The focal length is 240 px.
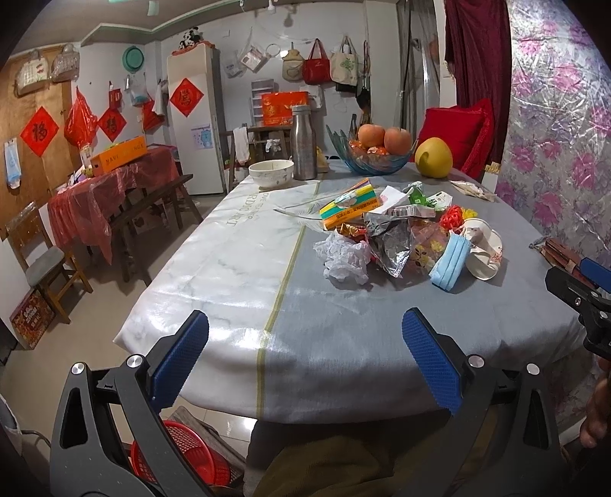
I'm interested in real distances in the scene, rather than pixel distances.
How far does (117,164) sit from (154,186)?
1.298 ft

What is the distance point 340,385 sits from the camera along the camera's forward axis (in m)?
0.189

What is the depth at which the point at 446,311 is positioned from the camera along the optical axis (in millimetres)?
229

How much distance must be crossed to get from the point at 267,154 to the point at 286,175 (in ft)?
5.764

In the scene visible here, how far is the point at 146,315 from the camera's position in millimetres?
237

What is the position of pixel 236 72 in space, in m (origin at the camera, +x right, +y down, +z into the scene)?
(-0.764, -1.898, 1.980)

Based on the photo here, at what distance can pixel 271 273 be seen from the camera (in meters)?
0.308

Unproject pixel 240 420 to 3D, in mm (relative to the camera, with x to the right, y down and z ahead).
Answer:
(-249, 659, 678)

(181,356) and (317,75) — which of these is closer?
(181,356)

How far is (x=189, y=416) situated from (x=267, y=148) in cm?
207.6

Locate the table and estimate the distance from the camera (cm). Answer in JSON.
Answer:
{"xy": [343, 344], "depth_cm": 21.3}

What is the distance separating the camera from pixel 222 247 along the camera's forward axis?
1.201ft

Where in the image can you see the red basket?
(198, 457)

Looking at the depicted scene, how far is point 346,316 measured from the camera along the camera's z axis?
242mm

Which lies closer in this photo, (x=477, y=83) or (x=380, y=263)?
(x=380, y=263)

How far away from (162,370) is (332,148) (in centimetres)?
261.9

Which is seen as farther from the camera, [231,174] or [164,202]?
[231,174]

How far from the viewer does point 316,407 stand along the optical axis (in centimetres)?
19.3

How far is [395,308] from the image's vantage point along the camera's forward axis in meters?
0.244
